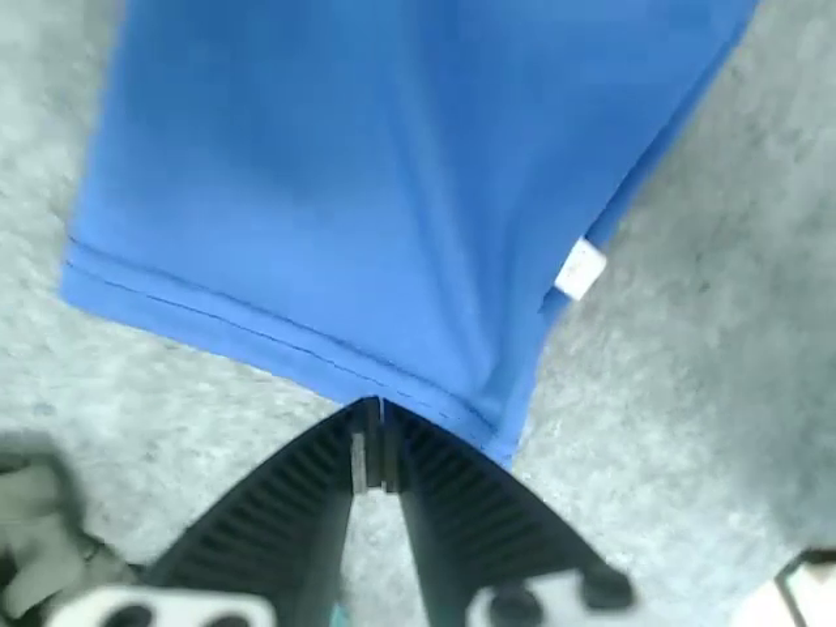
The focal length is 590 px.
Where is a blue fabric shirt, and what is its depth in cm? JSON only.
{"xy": [337, 195], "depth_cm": 16.8}
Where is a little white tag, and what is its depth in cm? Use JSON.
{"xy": [584, 264], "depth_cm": 18.0}
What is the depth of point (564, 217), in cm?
17.4
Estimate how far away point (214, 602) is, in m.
0.073
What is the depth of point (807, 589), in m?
0.227
